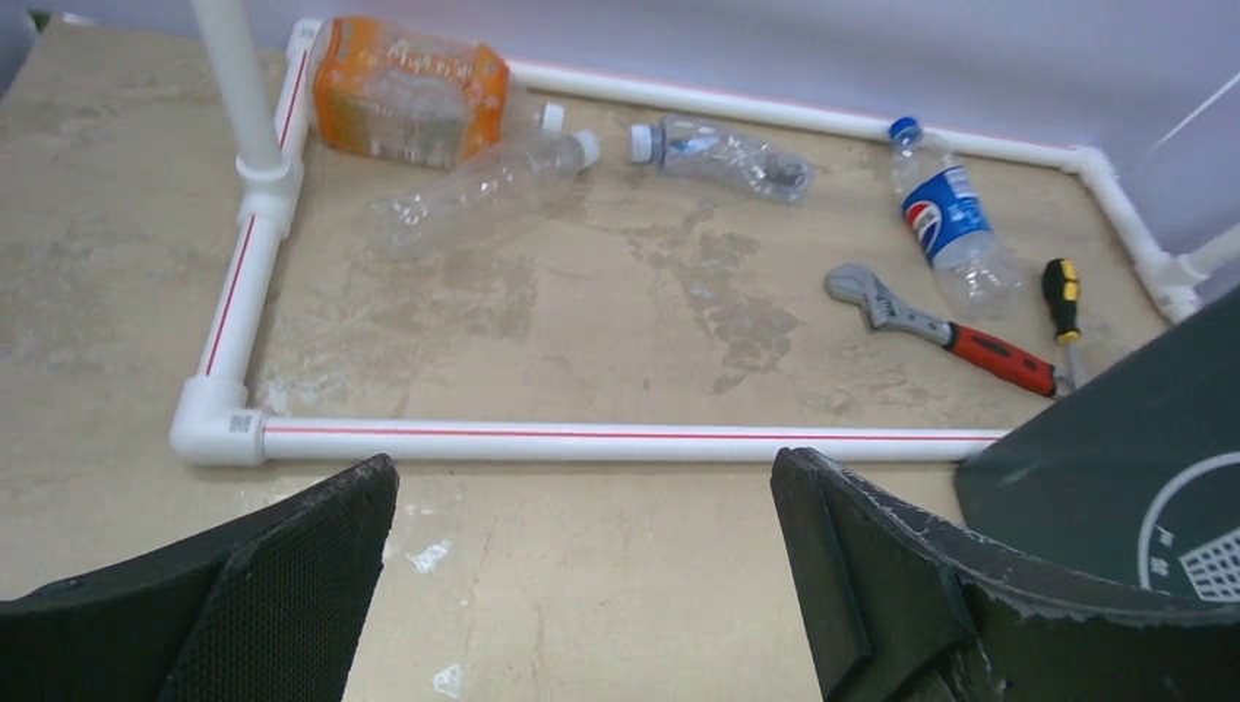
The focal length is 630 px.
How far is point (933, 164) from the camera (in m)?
0.64
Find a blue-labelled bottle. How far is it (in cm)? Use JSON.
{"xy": [974, 266], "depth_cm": 59.1}
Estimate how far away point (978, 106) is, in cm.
70.7
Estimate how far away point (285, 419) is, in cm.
37.5
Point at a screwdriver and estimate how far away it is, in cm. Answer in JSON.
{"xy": [1060, 284], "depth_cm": 62.7}
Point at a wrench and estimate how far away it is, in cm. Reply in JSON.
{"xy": [854, 285], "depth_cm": 56.5}
